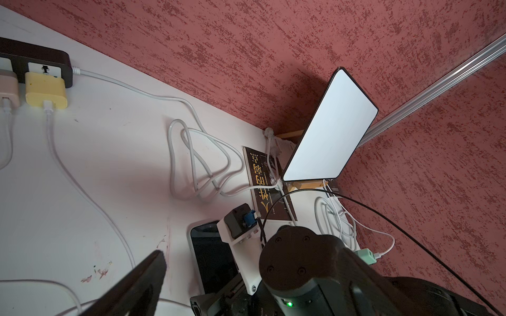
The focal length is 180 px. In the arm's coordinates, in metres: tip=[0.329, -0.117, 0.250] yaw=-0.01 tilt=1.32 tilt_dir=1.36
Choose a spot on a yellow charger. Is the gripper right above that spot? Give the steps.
Yellow charger: pixel (44, 86)
Where the gripper would land: (139, 307)
Gap right in the picture: about -0.239 m
Gap up in the picture: about 0.233 m
Picture right, in the arm's axes = (cos(yaw), sin(yaw)) = (cos(-0.01), sin(-0.01)) = (1.000, -0.010)
Picture up, in the arm's axes = (-sin(yaw), cos(yaw)) = (0.010, 1.000)
Move = gap right * picture right + gap up * picture up = -0.239 * (1.000, -0.010) + 0.233 * (0.010, 1.000) = (-0.237, 0.235) m
New position = tip + move = (0.329, -0.117) + (-0.237, 0.235) = (0.092, 0.118) m
Length of the move = sqrt((-0.237)^2 + 0.235^2) = 0.334 m
Lined up (within 0.02 m)? 0.334 >= 0.02, so no
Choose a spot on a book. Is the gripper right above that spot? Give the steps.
Book: pixel (264, 196)
Where the gripper would land: (139, 307)
Gap right in the picture: about 0.211 m
Gap up in the picture: about 0.228 m
Picture right, in the arm's axes = (cos(yaw), sin(yaw)) = (cos(-0.01), sin(-0.01)) = (1.000, -0.010)
Picture up, in the arm's axes = (-sin(yaw), cos(yaw)) = (0.010, 1.000)
Move = gap right * picture right + gap up * picture up = 0.211 * (1.000, -0.010) + 0.228 * (0.010, 1.000) = (0.213, 0.226) m
New position = tip + move = (0.329, -0.117) + (0.213, 0.226) = (0.542, 0.109) m
Length of the move = sqrt(0.213^2 + 0.226^2) = 0.311 m
Lined up (within 0.02 m)? 0.311 >= 0.02, so no
